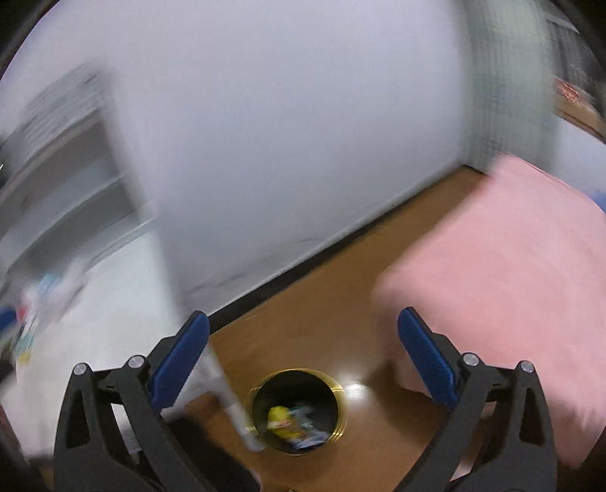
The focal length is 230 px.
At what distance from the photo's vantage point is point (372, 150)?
1.025m

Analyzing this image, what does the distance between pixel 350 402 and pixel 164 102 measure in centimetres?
110.3

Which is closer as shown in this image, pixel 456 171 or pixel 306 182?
pixel 306 182

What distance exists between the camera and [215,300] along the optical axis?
3.021 ft

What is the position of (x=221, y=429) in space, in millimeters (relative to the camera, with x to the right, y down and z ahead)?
(-302, 659, 616)

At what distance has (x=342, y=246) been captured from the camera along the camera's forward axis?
127.9cm

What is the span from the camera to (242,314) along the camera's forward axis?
1.047m

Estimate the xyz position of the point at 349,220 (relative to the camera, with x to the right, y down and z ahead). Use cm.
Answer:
(23.0, -14.4, 115.6)

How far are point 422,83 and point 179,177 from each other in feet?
4.616

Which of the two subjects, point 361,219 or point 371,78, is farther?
point 361,219

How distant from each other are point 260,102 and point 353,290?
0.876 m

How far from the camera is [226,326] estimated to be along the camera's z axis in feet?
3.261

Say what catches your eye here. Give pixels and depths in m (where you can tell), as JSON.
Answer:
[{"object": "bin", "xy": [299, 413], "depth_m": 0.582}, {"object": "pale blue wrapper", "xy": [307, 432], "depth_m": 0.526}, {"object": "pink bed", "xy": [511, 265]}]

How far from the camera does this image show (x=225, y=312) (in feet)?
3.244

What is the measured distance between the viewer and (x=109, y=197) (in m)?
0.461

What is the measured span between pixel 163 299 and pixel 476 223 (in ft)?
2.860

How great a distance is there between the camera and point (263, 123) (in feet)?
2.218

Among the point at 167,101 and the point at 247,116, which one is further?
the point at 247,116
